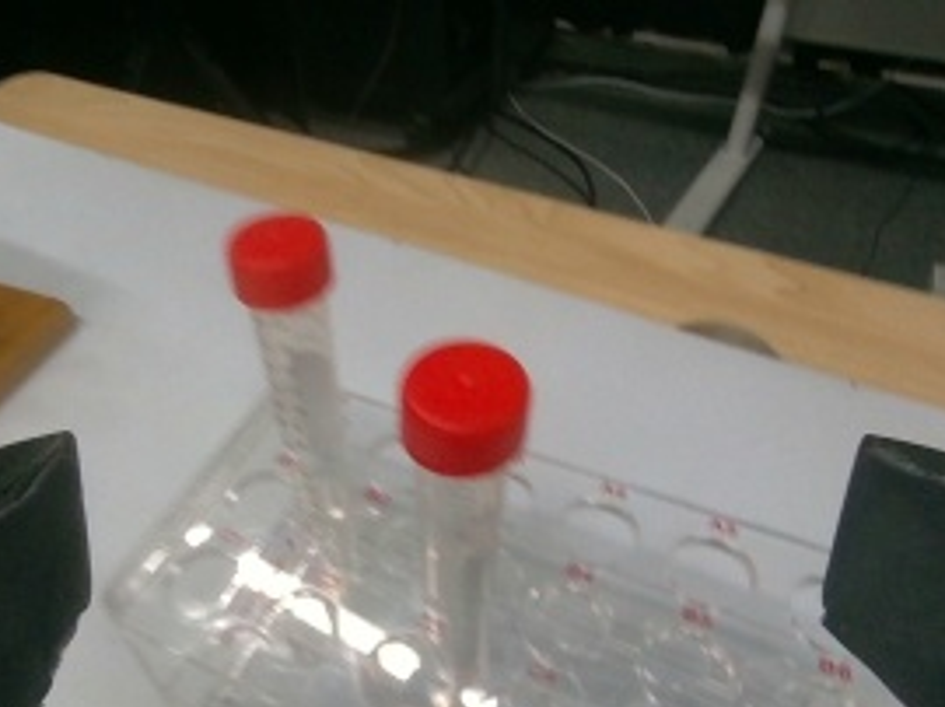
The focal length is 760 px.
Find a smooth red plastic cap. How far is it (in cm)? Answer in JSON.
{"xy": [467, 393], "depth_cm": 11.7}
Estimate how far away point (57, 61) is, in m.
1.313
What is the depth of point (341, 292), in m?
0.343
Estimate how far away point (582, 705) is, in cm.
14.2
